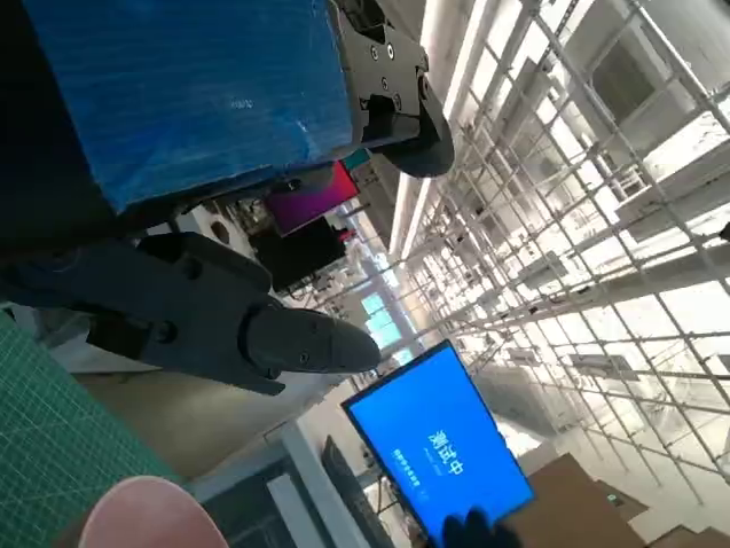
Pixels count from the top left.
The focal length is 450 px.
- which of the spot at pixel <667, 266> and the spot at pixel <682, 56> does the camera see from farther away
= spot at pixel <667, 266>
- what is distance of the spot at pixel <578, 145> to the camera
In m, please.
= 3.35
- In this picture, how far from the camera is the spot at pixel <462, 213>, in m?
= 5.75
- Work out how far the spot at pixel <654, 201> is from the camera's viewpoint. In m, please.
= 2.93
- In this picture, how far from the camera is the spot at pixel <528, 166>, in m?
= 4.10
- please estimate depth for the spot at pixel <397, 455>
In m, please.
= 1.13
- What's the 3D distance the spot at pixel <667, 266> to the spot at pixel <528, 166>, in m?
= 1.51
